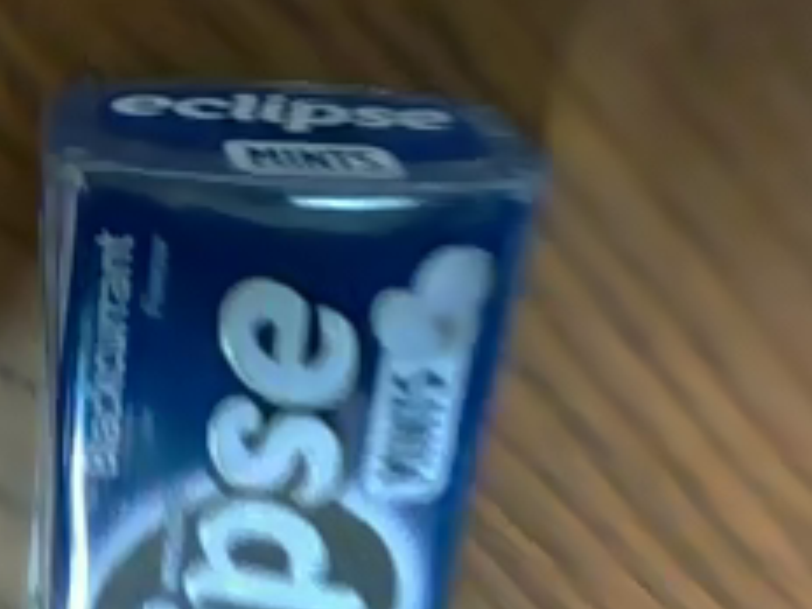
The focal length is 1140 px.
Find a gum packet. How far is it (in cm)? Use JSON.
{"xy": [278, 470], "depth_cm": 9.1}
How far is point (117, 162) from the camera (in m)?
0.082
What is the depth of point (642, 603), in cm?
13.8
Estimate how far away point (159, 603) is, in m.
0.094
